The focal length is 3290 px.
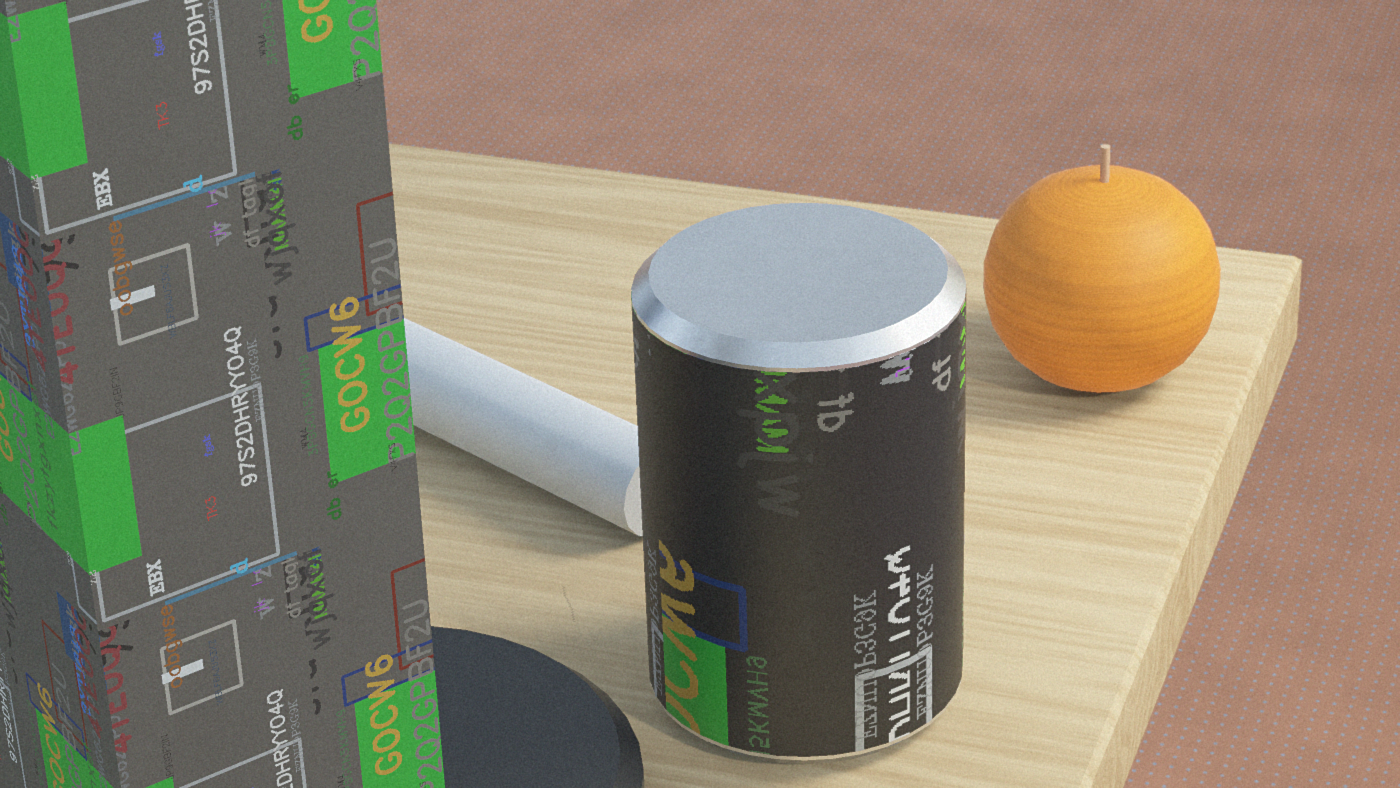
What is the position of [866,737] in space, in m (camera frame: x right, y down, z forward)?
(0.038, 0.078, 0.746)

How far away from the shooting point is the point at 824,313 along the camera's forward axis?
70.7 cm

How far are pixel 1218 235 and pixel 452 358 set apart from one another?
1.484 meters

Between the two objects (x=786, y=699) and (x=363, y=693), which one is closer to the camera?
(x=363, y=693)

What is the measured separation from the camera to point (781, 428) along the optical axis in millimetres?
703

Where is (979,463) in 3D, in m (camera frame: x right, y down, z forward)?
(0.073, 0.018, 0.864)

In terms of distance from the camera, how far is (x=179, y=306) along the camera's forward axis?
17.93 inches

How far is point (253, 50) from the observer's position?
446 millimetres

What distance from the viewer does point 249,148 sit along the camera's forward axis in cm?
45.2

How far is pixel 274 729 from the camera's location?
1.627ft

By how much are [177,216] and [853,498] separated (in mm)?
287

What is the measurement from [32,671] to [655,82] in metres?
2.059

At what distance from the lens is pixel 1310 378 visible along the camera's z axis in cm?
211.1

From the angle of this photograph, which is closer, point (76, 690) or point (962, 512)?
point (76, 690)

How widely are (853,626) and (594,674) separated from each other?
0.083m

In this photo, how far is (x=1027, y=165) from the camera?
2.392 meters

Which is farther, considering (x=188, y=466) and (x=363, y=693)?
(x=363, y=693)
